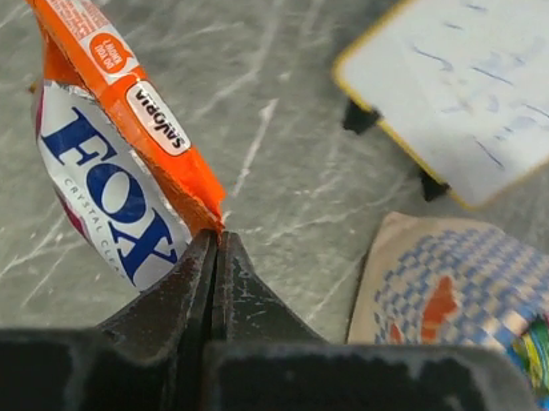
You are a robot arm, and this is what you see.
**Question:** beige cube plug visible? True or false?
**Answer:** false

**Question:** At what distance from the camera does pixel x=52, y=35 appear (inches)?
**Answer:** 5.6

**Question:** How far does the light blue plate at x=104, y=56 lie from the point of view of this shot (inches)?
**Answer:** no light blue plate in this image

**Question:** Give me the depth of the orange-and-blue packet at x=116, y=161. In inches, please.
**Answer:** 6.1

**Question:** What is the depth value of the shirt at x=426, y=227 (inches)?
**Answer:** not in view

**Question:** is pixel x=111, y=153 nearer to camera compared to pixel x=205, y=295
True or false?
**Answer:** false

